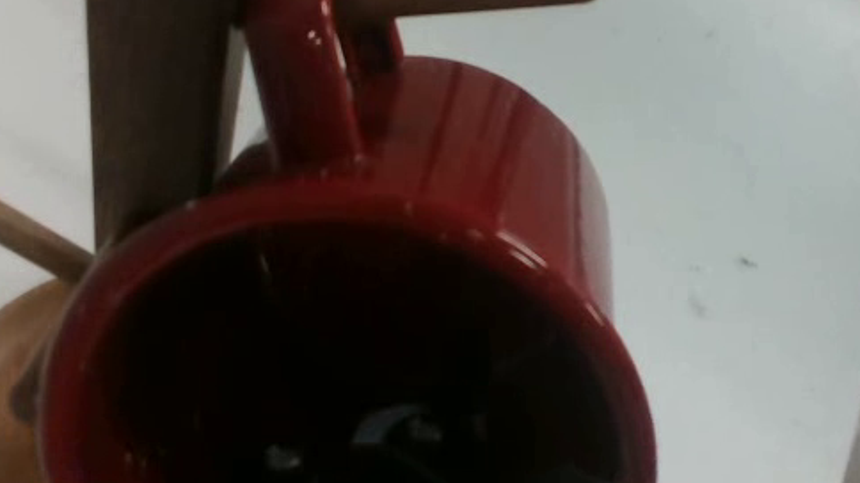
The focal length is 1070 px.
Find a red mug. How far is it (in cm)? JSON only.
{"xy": [409, 185], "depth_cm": 16.2}
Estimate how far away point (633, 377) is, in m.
0.167
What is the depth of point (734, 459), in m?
0.477
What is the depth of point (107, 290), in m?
0.162
